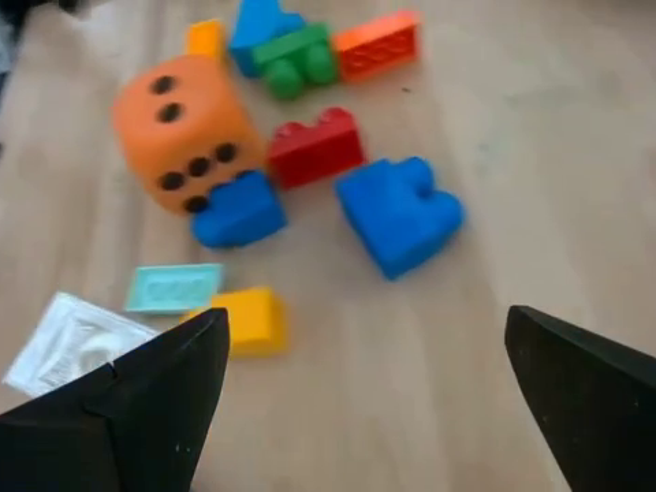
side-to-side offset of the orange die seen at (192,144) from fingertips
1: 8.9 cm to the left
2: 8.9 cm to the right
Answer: 1: 8.9 cm to the left
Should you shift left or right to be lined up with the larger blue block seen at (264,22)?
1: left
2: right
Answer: 1: left
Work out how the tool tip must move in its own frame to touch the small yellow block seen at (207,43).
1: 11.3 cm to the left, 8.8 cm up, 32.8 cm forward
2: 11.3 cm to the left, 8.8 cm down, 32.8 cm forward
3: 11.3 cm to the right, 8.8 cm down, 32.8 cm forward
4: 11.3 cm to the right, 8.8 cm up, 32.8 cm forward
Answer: 1: 11.3 cm to the left, 8.8 cm up, 32.8 cm forward
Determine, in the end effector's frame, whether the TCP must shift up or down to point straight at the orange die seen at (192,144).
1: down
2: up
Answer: 2: up
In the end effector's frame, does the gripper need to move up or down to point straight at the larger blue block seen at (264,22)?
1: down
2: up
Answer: 2: up
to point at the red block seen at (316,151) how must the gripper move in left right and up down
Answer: 1.6 cm to the left, 1.2 cm up
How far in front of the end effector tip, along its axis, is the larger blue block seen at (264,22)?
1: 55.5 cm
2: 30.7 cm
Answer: 2: 30.7 cm
